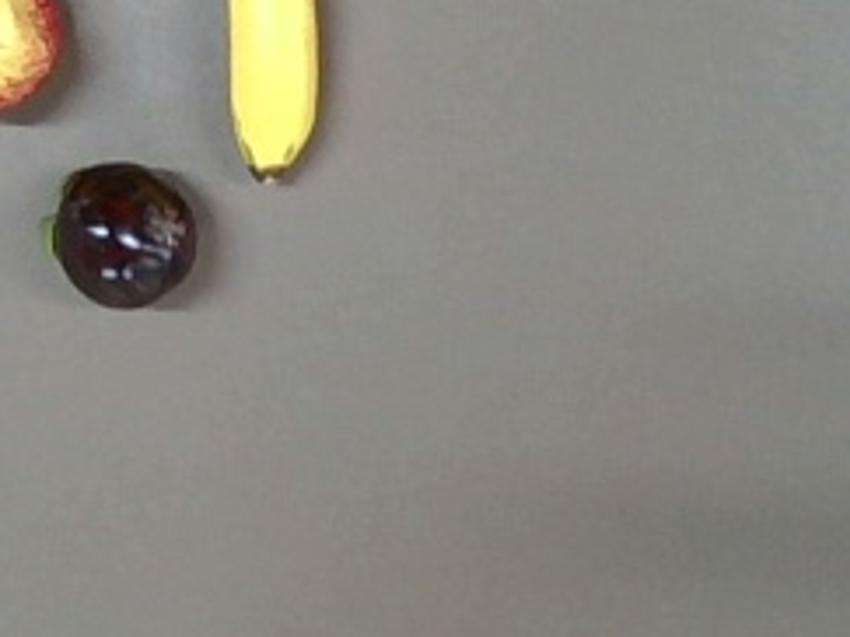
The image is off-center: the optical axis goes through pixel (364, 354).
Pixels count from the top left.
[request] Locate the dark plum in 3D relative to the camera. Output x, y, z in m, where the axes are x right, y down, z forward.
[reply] (-0.096, -0.048, 0.556)
